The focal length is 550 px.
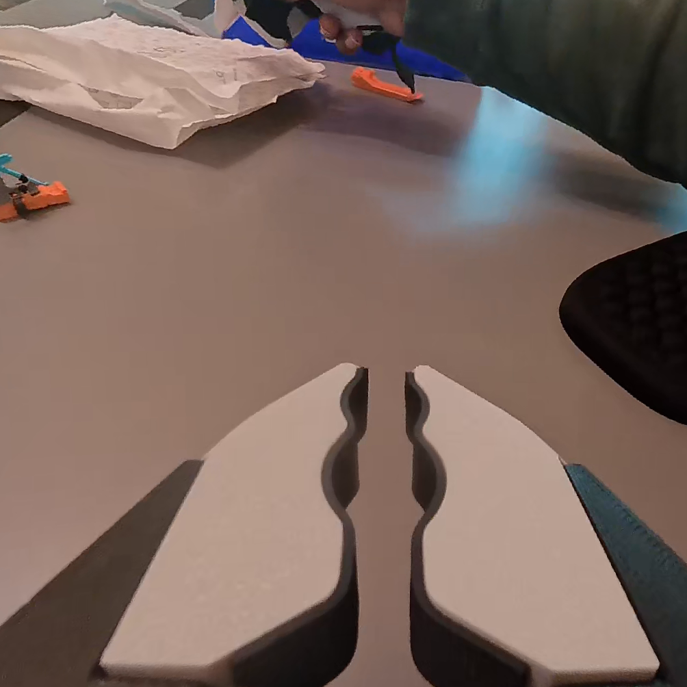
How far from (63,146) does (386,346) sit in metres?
0.315

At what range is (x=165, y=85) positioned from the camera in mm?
457

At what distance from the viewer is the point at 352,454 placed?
102mm

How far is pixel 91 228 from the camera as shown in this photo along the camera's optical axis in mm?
377

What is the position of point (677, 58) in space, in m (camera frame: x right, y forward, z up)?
(0.207, 0.346, 0.172)

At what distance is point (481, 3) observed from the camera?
386 millimetres

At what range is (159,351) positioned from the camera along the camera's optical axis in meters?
0.295

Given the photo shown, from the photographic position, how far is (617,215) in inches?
15.99

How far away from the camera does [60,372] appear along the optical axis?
28.3 cm

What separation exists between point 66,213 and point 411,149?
0.855 ft

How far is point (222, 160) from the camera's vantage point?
0.446 m

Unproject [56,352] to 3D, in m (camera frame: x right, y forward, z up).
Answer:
(-0.143, 0.293, -0.007)

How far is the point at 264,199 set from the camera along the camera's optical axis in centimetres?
40.8

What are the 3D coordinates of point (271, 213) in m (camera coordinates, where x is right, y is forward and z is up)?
(-0.046, 0.395, 0.085)
